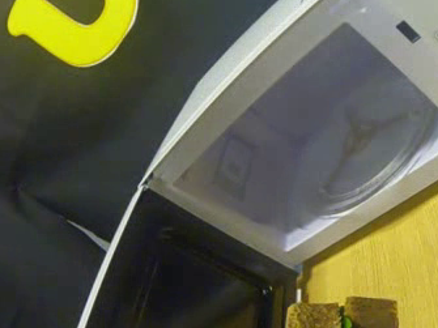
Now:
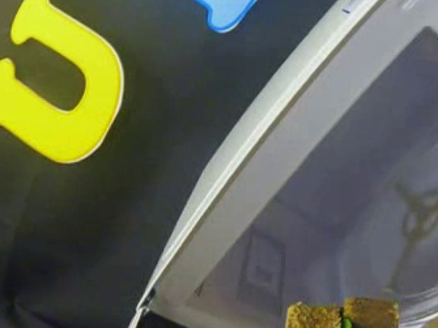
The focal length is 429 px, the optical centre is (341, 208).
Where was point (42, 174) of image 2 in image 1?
[58, 76]
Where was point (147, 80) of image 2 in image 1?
[158, 4]
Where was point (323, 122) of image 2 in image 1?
[268, 82]
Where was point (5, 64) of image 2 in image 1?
out of view
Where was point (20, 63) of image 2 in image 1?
out of view
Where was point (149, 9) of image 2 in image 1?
out of view
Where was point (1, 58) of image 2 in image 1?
out of view
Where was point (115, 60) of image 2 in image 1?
out of view
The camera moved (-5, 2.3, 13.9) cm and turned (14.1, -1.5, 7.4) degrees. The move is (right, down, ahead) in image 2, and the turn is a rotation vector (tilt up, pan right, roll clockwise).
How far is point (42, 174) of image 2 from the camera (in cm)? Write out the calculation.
In image 1: (58, 76)
Lens distortion: too large to triangulate
Depth ~ 68.8 cm
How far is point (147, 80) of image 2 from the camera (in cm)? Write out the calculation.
In image 1: (158, 4)
Lens distortion: too large to triangulate
Depth ~ 61.3 cm
